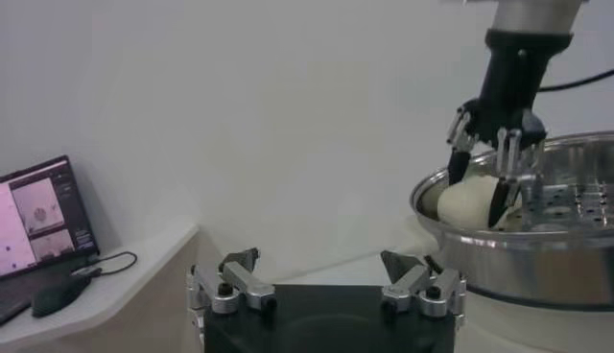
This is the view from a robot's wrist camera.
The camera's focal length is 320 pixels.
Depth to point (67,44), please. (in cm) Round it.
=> Around 70 centimetres.
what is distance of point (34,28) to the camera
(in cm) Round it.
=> Around 70 centimetres.
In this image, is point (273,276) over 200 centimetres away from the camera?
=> Nope.
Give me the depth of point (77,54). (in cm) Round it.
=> Around 71 centimetres.
